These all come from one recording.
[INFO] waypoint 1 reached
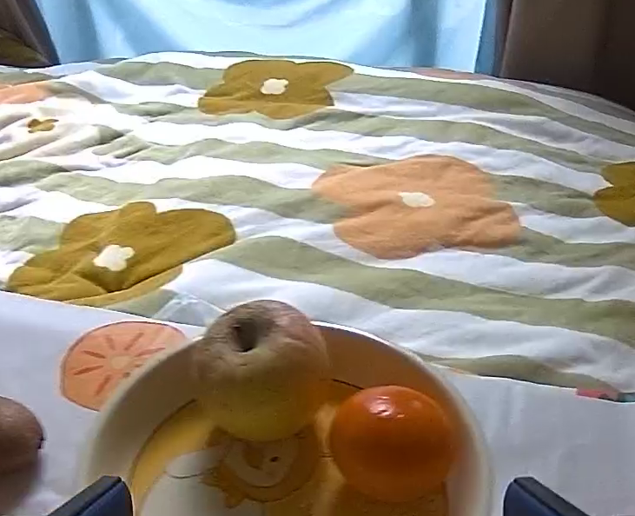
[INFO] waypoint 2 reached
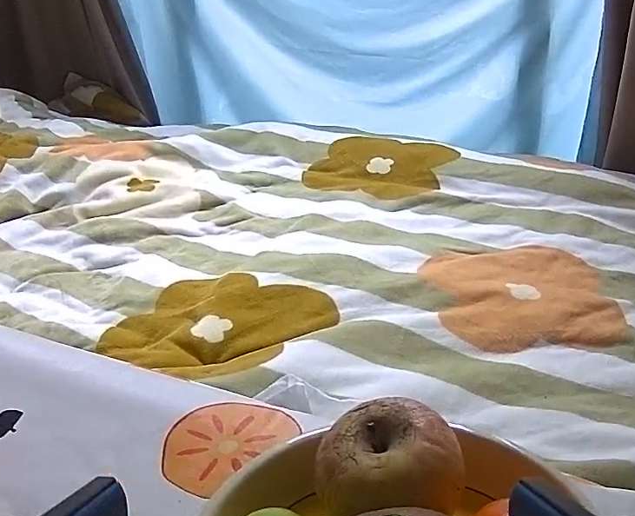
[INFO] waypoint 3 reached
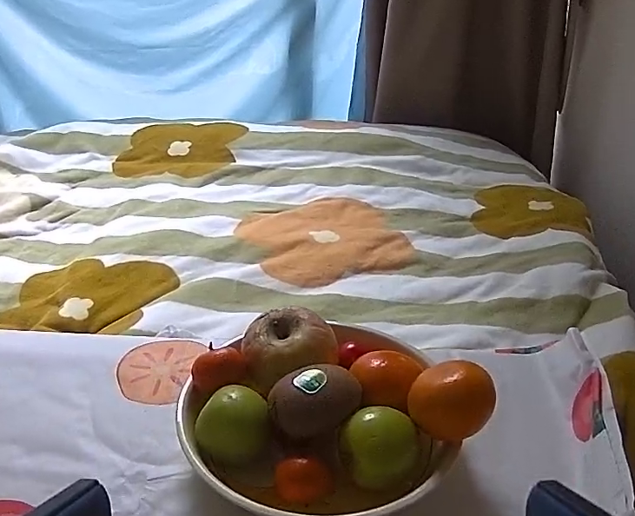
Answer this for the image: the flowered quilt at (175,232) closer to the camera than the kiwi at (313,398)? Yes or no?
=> no
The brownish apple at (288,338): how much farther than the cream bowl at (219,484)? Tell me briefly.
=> 8.4cm farther.
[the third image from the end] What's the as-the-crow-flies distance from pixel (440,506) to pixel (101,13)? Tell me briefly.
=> Somewhere around 170.2cm.
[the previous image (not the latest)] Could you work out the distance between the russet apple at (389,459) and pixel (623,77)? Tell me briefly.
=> ~126.0cm
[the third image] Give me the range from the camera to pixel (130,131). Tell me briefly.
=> Approximately 144.0cm.
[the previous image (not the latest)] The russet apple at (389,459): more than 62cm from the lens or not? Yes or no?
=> no
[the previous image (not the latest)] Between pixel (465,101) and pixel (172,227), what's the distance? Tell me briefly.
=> Around 84.7cm.
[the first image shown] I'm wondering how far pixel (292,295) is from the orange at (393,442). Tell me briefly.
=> approx 45.4cm
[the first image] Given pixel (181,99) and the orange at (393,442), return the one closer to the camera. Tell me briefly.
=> It's the orange at (393,442).
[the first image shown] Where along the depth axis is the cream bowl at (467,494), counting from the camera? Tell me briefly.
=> 28.7cm or so.
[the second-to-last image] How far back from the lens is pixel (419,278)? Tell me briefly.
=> That's 88.5cm.
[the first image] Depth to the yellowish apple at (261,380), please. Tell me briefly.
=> Around 30.4cm.
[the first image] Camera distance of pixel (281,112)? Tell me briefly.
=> The camera is 114.7cm from pixel (281,112).
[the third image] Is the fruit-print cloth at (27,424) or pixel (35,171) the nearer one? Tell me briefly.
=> The fruit-print cloth at (27,424), it seems.
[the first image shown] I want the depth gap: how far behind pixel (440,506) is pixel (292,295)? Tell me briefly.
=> 43.0cm more distance.
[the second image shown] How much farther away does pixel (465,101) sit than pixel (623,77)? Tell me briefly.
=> Something like 30.2cm.
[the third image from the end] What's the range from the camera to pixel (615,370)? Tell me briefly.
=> Its depth is about 62.3cm.
